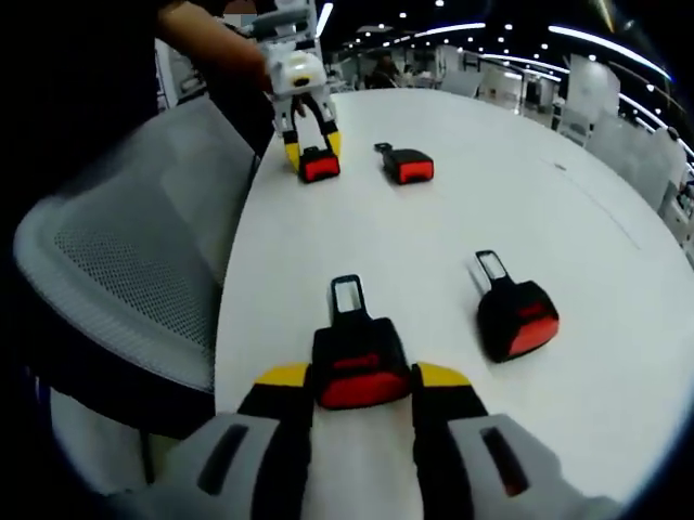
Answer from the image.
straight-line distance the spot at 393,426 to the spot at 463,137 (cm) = 52.9
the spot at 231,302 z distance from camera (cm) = 17.0
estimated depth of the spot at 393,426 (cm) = 10.2
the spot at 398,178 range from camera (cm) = 25.6
